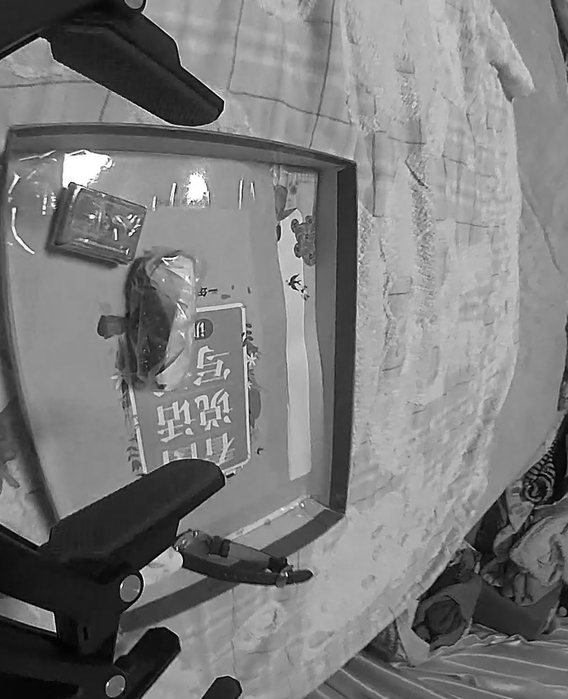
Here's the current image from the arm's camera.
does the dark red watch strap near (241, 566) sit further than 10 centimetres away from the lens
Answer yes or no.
yes
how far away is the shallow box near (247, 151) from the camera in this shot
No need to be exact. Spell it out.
twenty-three centimetres
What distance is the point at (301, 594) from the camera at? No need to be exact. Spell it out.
forty centimetres
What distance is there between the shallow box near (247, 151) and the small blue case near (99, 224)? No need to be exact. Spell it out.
ten centimetres
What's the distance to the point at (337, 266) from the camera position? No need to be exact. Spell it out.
thirty centimetres
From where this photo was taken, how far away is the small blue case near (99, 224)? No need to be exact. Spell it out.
eighteen centimetres
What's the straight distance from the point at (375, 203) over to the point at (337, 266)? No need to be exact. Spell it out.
nine centimetres
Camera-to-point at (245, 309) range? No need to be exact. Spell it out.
twenty-seven centimetres
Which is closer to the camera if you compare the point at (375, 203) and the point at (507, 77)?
the point at (375, 203)
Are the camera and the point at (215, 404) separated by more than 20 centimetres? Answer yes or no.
yes
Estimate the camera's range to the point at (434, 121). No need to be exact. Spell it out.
thirty-seven centimetres
